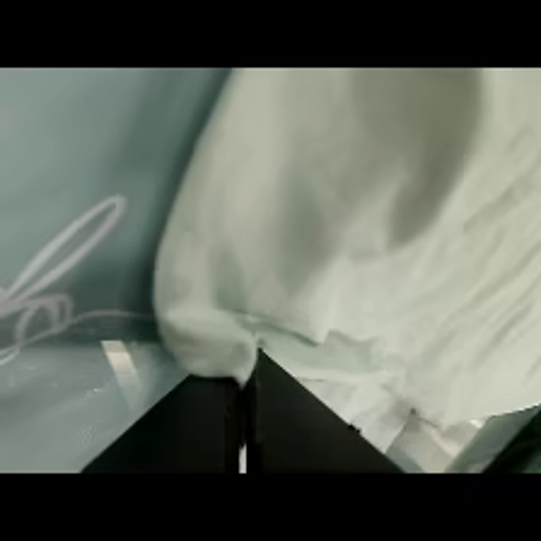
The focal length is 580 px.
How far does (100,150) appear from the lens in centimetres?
11.2

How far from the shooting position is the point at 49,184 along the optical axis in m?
0.110

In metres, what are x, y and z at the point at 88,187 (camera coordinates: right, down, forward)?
(-0.033, -0.019, 0.116)

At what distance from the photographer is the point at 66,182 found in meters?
0.112

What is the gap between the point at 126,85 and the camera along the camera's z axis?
0.107 meters

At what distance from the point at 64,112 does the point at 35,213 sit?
0.021m

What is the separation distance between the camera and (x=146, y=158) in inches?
4.72

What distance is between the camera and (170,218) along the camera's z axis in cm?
13.4

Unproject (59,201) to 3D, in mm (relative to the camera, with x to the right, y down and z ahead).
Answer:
(-38, -15, 114)

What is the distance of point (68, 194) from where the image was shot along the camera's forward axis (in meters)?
0.114

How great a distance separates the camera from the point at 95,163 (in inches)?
4.47

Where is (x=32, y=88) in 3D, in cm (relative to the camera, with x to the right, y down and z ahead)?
(-3.7, -3.2, 9.7)

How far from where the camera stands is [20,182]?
10.6 centimetres

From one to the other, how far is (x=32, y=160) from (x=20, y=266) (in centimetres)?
2.4
